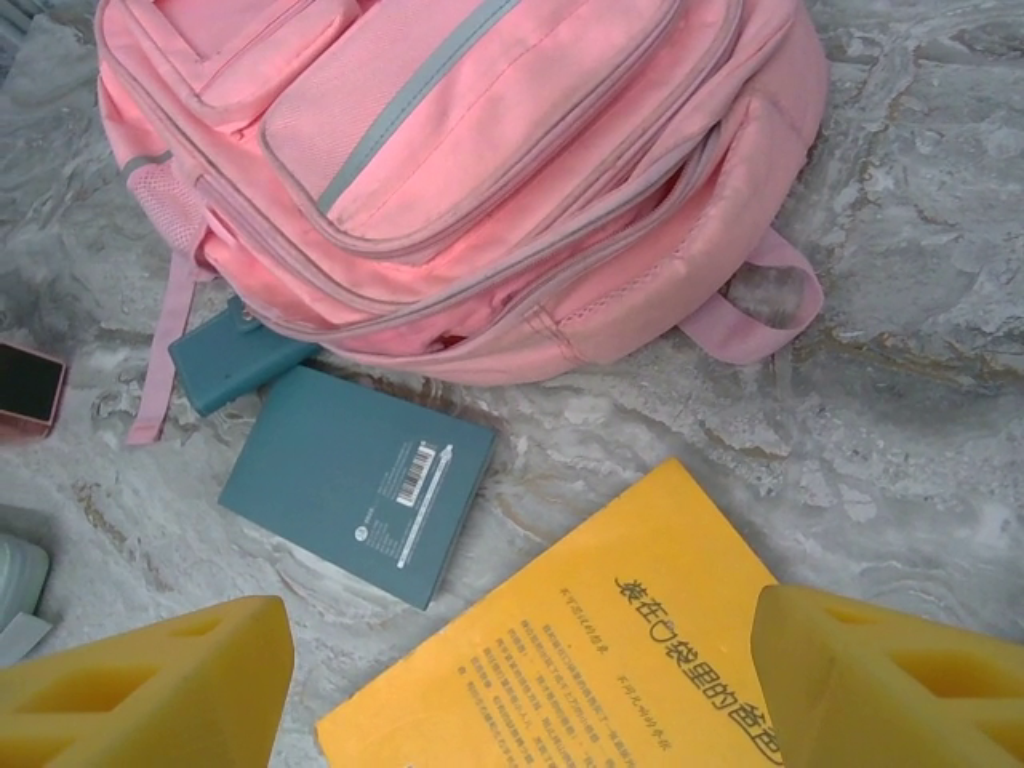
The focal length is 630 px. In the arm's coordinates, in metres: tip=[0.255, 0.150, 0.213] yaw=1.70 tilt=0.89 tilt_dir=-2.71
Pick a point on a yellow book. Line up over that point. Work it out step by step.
Yellow book: pixel (640, 656)
Spot straight below the gripper: (680, 630)
Gap right in the image: about -0.016 m
Gap up in the image: about -0.009 m
Image right, in the arm's axes = (cos(yaw), sin(yaw)) = (cos(1.70), sin(1.70)) = (-0.129, 0.992)
Image up, in the arm's axes = (-sin(yaw), cos(yaw)) = (-0.992, -0.129)
Move = gap right * image right + gap up * image up = -0.016 * (-0.129, 0.992) + (-0.009) * (-0.992, -0.129) = (0.011, -0.015) m
Goal = tip + move = (0.255, 0.150) + (0.011, -0.015) = (0.266, 0.135) m
Distance to move = sqrt(0.011^2 + (-0.015)^2) = 0.019 m
Already lined up (within 0.02 m)? 0.019 < 0.02, so yes
